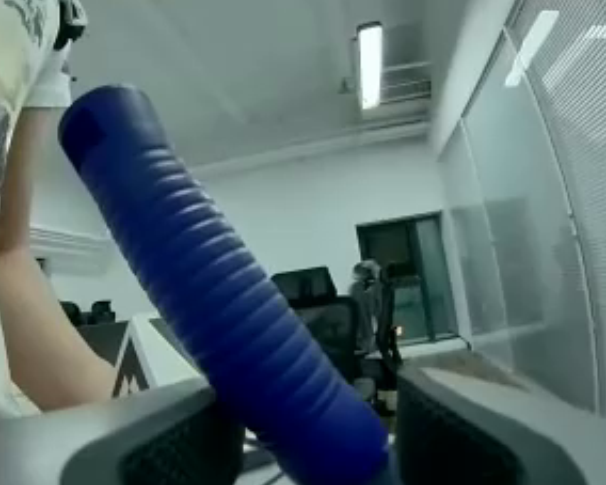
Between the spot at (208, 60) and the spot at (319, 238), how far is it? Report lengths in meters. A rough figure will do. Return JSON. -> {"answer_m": 2.54}
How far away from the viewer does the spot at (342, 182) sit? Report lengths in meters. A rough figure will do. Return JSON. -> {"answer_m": 4.23}
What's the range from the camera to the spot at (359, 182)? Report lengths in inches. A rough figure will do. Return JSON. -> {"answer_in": 165}
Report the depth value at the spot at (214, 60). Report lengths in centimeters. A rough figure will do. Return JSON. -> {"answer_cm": 310}
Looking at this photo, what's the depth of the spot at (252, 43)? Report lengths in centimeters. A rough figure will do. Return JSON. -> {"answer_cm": 296}
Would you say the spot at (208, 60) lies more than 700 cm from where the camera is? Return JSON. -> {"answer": false}
